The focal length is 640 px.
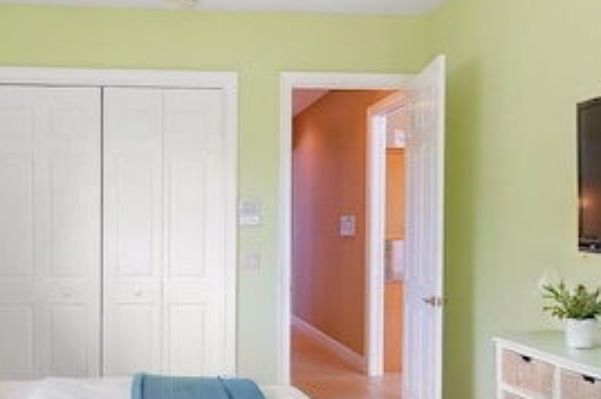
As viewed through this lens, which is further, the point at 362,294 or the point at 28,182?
the point at 362,294

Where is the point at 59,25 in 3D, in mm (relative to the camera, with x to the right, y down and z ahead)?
(-1594, -1138, 4058)

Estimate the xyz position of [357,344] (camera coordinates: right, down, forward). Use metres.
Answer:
(0.52, 1.45, 6.45)

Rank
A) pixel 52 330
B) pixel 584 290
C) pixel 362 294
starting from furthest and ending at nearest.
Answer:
pixel 362 294 → pixel 52 330 → pixel 584 290

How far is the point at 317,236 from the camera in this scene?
7958 mm

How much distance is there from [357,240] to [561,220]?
3.31 m

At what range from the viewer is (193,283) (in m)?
4.19

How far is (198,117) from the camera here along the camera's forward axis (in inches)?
168

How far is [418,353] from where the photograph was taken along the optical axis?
4.16m

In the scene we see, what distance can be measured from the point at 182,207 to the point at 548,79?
2.19 meters

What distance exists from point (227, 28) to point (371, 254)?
2.60 m

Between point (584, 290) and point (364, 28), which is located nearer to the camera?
point (584, 290)

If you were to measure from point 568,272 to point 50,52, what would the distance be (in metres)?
3.25

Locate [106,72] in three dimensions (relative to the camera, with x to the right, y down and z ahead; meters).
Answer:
(-1.29, -0.83, 4.10)

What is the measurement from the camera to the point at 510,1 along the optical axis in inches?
149

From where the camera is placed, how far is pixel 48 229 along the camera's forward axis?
3.97m

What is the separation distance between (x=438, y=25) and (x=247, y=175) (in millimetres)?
1612

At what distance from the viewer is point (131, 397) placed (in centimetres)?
245

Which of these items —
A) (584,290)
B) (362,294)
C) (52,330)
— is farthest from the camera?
(362,294)

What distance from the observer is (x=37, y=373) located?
3897mm

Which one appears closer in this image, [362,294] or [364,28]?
[364,28]

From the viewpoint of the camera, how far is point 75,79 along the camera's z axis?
4048mm

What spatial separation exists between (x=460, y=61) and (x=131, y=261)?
2440mm
